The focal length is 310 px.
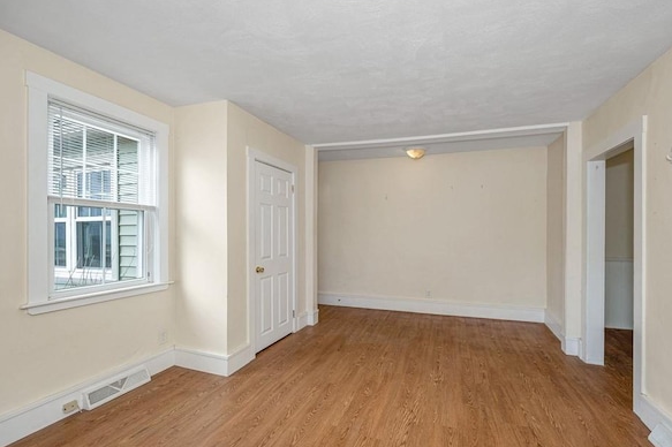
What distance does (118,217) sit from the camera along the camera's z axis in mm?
2760

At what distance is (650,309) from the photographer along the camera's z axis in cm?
215

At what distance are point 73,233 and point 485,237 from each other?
491 centimetres

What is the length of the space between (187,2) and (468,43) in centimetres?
162

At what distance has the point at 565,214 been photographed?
3467mm

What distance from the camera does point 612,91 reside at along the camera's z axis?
263 cm

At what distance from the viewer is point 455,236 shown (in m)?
4.95

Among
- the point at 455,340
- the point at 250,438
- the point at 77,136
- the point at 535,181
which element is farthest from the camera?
the point at 535,181

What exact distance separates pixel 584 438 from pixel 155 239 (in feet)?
12.2

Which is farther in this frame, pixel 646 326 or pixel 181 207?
pixel 181 207

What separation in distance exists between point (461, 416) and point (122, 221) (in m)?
3.18

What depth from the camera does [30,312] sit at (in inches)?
81.7

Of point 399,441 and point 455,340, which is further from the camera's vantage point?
point 455,340

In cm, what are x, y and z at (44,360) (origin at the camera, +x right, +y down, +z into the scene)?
(-198, 93, 215)

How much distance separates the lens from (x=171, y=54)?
217cm

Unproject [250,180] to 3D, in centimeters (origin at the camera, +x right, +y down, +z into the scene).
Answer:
(-88, -44, 328)

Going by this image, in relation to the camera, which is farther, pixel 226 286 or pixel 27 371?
pixel 226 286

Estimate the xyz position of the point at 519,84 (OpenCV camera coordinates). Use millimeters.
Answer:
(1465, -1104, 2516)

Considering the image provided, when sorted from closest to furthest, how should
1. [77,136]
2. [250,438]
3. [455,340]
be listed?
[250,438] → [77,136] → [455,340]

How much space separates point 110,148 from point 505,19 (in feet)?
9.91

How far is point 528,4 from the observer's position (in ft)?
5.32

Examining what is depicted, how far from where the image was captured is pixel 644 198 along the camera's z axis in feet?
7.32

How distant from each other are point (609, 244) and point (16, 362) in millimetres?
6205
